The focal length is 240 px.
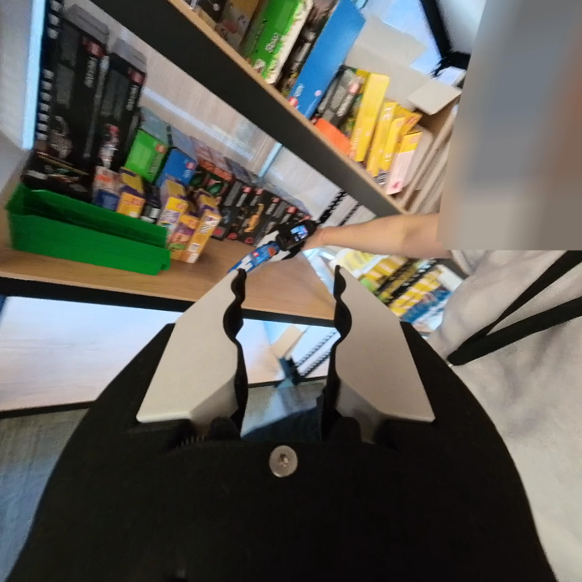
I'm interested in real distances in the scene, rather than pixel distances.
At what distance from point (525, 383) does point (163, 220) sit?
77.0cm

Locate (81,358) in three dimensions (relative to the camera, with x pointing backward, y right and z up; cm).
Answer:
(-92.6, -79.4, -25.7)

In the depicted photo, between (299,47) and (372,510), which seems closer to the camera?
(372,510)

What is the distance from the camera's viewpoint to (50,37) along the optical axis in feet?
2.074

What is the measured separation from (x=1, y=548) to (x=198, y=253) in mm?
908

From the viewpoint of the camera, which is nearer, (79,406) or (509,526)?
(509,526)

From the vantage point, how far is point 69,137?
59.3 centimetres

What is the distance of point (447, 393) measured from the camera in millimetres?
67

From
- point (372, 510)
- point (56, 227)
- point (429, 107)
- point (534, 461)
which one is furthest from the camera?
point (429, 107)

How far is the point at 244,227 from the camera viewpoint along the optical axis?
1050mm

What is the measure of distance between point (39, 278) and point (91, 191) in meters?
0.229

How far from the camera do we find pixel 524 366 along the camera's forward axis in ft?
0.826

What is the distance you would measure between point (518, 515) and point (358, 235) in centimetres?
58.1

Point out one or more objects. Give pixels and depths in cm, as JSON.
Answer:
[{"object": "shelf", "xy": [110, 270], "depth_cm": 59.4}, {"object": "green plastic bin", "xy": [85, 239], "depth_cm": 52.1}, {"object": "blue box", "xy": [252, 256], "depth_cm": 68.4}]

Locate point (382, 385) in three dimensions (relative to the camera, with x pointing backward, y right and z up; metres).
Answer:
(-0.069, 0.026, -0.027)

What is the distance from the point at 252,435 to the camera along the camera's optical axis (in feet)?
1.727

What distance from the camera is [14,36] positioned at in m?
0.618

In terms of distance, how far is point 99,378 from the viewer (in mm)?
918
